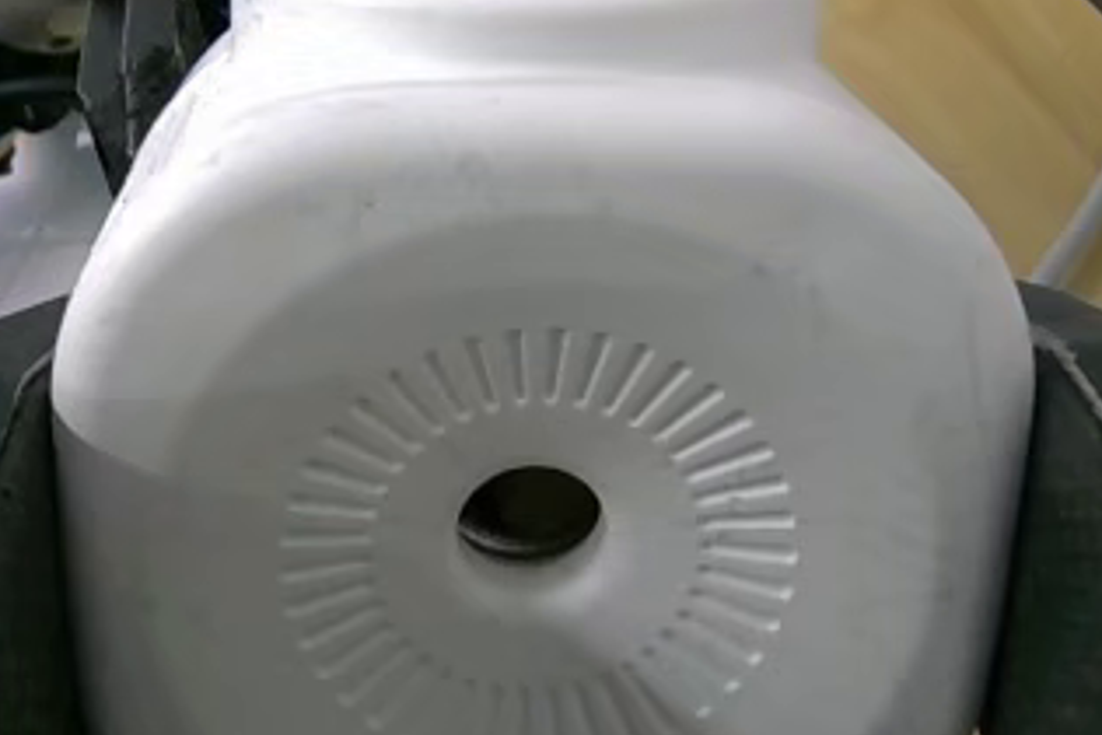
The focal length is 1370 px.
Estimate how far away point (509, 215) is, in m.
0.070
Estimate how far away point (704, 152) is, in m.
0.070
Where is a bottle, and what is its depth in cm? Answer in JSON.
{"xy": [547, 383], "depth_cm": 7.5}
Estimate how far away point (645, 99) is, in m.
0.071
